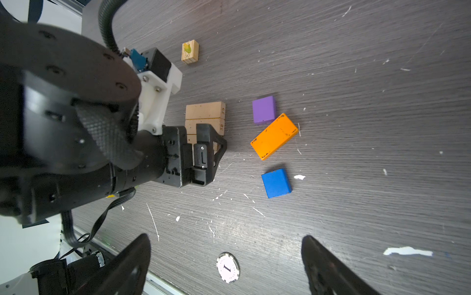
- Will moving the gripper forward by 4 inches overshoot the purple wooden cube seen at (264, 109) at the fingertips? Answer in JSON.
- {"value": false}
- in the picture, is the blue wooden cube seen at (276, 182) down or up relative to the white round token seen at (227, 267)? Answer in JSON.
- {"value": "up"}
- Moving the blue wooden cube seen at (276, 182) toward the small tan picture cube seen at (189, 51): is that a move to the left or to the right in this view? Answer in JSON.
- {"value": "left"}
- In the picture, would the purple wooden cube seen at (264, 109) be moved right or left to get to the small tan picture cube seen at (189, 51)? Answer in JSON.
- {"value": "left"}
